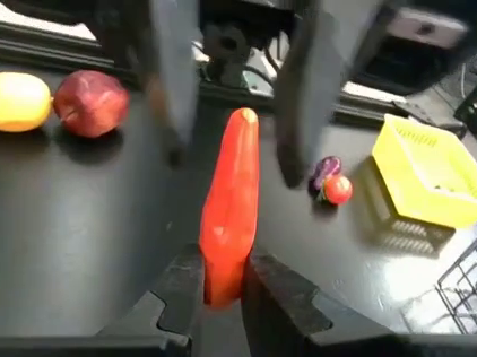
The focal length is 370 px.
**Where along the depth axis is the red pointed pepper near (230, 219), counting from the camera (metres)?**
About 0.089 metres.

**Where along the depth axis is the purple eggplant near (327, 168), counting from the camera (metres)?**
About 0.435 metres.

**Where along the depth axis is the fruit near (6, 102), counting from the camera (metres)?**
About 0.338 metres.

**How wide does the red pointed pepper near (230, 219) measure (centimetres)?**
Just about 1.3 centimetres.

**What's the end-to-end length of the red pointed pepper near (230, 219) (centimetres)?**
Around 4.9 centimetres long.

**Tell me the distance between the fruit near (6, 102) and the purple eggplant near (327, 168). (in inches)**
It comes to 13.7 inches.

